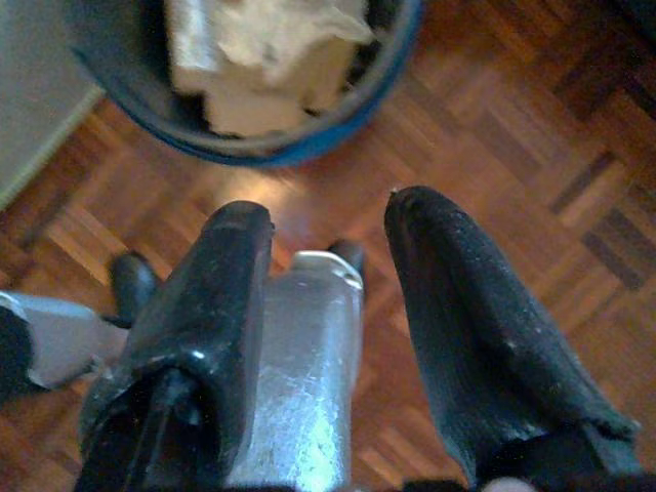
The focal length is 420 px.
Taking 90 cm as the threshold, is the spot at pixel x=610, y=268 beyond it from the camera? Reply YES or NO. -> NO
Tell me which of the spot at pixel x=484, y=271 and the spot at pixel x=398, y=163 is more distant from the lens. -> spot at pixel x=398, y=163
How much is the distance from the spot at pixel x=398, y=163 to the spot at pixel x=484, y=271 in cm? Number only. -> 58.9
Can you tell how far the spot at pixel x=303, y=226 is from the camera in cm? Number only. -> 64.7
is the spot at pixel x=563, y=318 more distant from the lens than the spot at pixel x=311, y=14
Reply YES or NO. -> YES
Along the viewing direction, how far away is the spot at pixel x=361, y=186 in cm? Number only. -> 63.7
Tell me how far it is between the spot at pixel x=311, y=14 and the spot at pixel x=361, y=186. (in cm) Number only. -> 25.4
